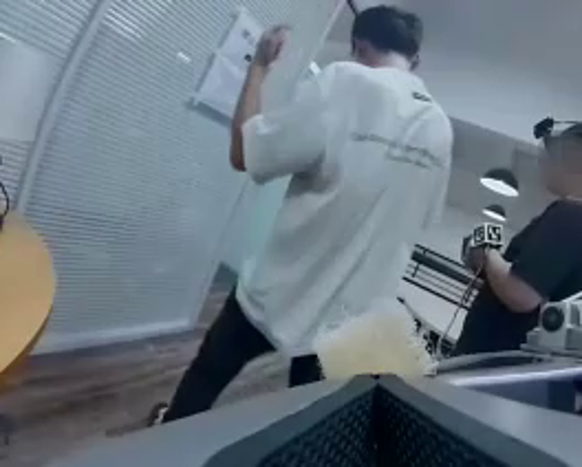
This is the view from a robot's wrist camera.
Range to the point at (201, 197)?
173.0 centimetres
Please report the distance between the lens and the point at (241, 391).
172.1 centimetres
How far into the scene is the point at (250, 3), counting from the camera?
138.2 centimetres
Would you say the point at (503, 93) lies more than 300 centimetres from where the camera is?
no
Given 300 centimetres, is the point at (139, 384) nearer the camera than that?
yes
